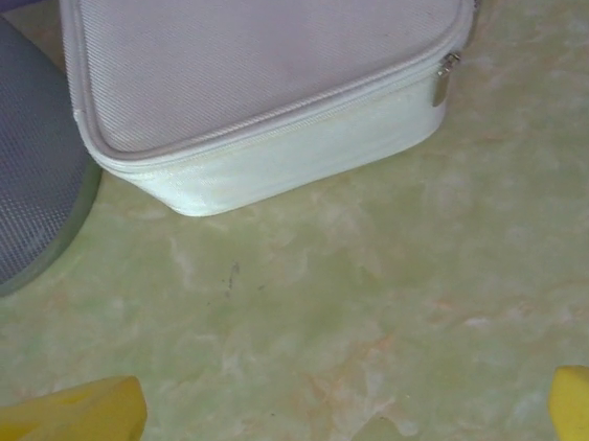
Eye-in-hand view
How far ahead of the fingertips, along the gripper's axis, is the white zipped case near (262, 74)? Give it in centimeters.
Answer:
Approx. 15.9 centimeters.
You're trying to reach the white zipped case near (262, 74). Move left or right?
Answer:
Left!
